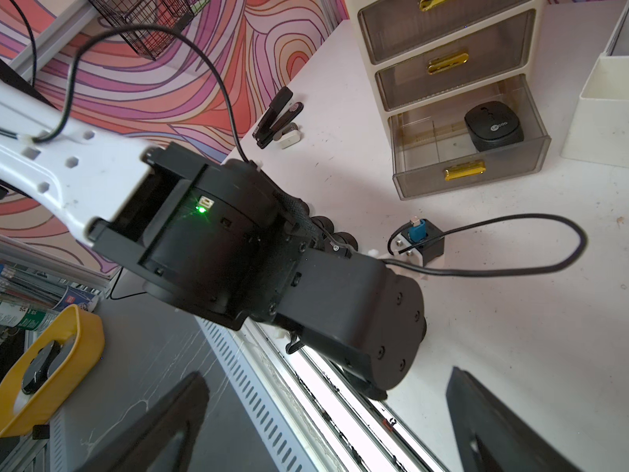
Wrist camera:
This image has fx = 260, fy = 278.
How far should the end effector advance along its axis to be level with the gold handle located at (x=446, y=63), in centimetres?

Looks like 36.5 cm.

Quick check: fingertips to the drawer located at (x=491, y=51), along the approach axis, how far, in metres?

0.359 m or so.

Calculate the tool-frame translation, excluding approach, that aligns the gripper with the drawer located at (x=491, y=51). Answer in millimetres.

The in-plane displacement from the gripper axis to the drawer located at (x=491, y=51) amounts to 211 mm right and 136 mm up.

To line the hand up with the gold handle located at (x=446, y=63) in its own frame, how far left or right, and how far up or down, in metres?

The alignment correction needed for the gold handle located at (x=446, y=63) in the end effector's frame is 0.156 m right and 0.124 m up.

